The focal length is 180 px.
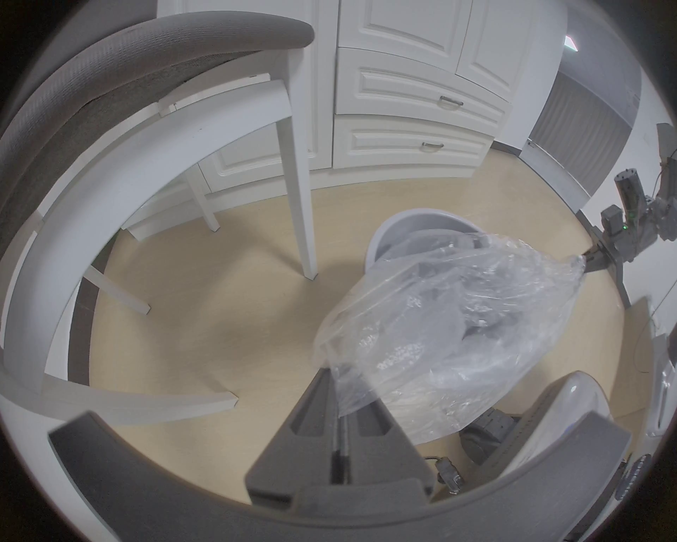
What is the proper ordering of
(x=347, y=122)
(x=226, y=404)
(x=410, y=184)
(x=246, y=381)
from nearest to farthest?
(x=226, y=404) < (x=246, y=381) < (x=347, y=122) < (x=410, y=184)

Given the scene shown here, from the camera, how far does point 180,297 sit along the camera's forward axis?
393 millimetres

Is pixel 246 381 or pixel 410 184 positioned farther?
pixel 410 184

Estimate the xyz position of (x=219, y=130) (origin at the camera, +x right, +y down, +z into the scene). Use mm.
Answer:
(-84, -100, 94)

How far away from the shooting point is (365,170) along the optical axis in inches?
24.33

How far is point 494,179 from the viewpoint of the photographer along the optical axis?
0.848 m

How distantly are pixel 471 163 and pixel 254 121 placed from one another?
1.013m

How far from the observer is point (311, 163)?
0.529m

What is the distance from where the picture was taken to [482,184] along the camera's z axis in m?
0.783

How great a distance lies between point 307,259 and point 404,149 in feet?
1.822

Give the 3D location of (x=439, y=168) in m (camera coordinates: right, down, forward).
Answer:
(0.456, -0.464, 0.689)

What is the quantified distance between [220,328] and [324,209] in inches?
17.79

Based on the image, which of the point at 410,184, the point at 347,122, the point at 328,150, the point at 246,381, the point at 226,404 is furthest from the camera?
the point at 410,184

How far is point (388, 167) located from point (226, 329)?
0.741 meters

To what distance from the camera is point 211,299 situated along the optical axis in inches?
15.69

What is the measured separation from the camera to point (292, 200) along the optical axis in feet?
0.811

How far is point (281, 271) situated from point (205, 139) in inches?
14.73

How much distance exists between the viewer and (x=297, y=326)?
0.382 m

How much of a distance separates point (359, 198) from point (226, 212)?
1.536 ft

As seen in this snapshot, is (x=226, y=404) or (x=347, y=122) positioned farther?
(x=347, y=122)

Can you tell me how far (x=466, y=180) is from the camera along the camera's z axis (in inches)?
30.42

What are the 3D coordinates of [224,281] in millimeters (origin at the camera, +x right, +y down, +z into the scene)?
(-294, 25, 424)

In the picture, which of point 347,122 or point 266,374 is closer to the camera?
point 266,374
